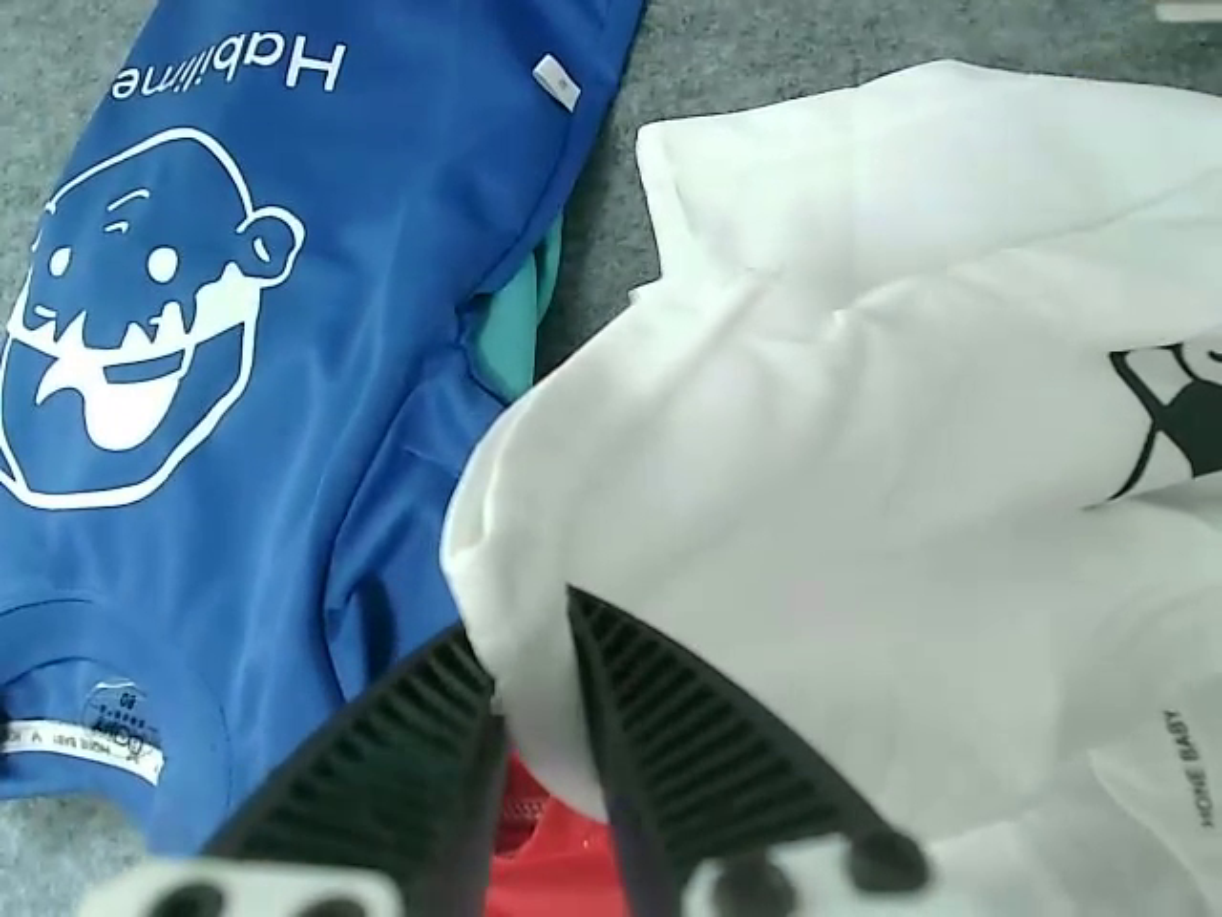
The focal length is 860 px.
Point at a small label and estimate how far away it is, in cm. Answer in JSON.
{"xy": [554, 77], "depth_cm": 28.4}
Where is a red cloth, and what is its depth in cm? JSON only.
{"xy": [554, 864], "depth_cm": 21.8}
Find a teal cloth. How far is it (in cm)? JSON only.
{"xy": [506, 339], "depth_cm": 24.1}
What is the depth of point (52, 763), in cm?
27.8
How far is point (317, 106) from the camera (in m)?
0.289
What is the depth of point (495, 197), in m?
0.247
